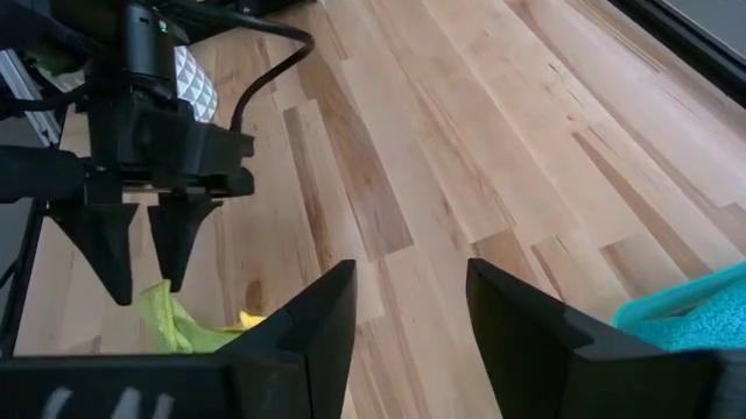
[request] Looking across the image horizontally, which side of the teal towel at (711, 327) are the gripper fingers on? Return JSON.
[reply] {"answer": "left"}
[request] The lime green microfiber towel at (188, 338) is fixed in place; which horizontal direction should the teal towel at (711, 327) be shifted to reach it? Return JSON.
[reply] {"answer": "left"}
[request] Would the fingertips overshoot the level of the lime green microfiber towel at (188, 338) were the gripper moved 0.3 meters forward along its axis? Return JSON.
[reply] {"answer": true}
